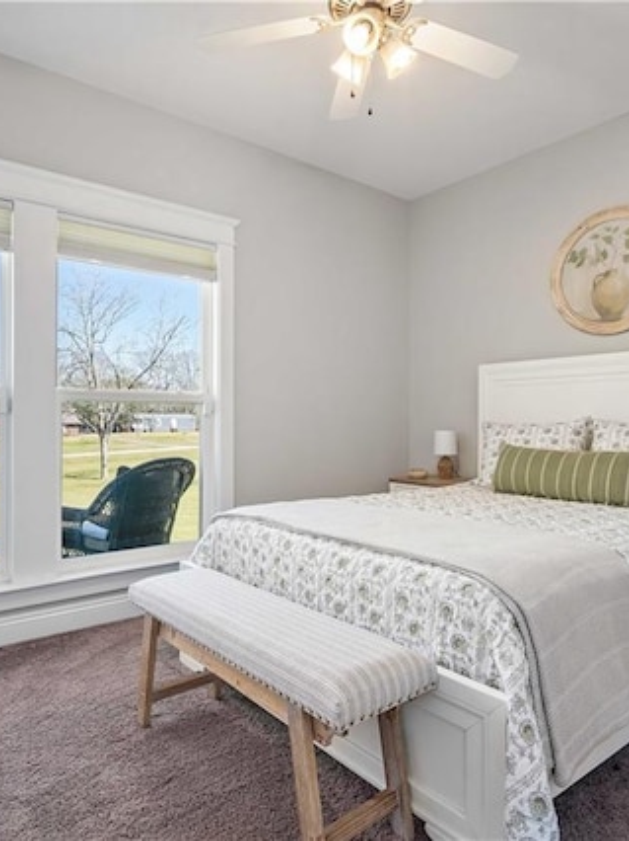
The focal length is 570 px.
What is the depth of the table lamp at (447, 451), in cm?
407.8
